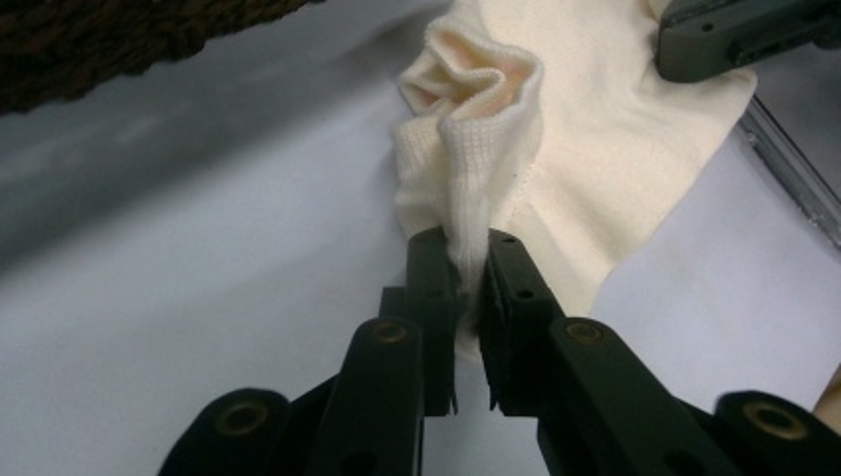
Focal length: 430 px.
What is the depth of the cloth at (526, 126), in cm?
11.0
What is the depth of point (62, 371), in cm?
8.5
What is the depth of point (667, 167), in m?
0.115
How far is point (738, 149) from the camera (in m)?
0.162
